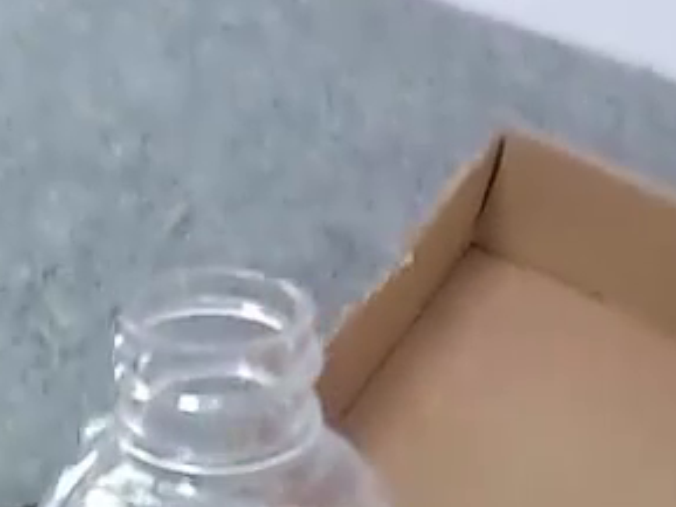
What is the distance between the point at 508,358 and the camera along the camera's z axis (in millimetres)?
366

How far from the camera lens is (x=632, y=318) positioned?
0.38 meters

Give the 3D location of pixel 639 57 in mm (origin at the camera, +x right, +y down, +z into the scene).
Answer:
(130, -84, 489)

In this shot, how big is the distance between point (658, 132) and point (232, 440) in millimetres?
380

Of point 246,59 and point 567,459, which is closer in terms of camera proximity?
point 567,459

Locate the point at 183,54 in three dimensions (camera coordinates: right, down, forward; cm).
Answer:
(-6.7, -8.5, 45.9)

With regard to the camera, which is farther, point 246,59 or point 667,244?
point 246,59

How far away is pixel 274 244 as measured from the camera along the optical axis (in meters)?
0.39

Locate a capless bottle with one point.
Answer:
(204, 377)

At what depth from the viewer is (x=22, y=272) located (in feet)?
1.20

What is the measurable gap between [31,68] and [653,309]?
0.26m

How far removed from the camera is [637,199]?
13.98 inches

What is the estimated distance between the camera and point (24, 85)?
1.425ft

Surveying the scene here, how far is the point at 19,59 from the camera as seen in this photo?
445 mm

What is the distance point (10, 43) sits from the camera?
1.480 feet

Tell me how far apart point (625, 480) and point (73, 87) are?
0.862 ft

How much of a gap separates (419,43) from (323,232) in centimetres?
12.5

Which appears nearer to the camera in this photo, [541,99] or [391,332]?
[391,332]
